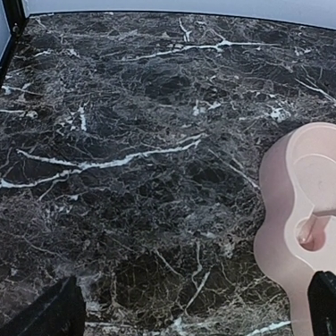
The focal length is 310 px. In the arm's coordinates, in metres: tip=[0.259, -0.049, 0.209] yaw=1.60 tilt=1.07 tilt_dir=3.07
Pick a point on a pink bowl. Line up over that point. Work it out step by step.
Pink bowl: pixel (332, 220)
Spot straight below the gripper: (160, 318)
Error right in the picture: about 0.169 m
Error up in the picture: about 0.086 m
Picture right, in the arm's axes = (cos(yaw), sin(yaw)) = (cos(1.60), sin(1.60)) = (-0.029, 1.000)
Picture up, in the arm's axes = (-sin(yaw), cos(yaw)) = (-1.000, -0.029)
Move = error right * picture right + error up * picture up = 0.169 * (-0.029, 1.000) + 0.086 * (-1.000, -0.029) = (-0.091, 0.167) m
New position = tip + move = (0.259, -0.049) + (-0.091, 0.167) = (0.168, 0.118) m
Distance to move = sqrt((-0.091)^2 + 0.167^2) = 0.190 m
Lined up before the move (within 0.02 m)? 0.190 >= 0.02, so no
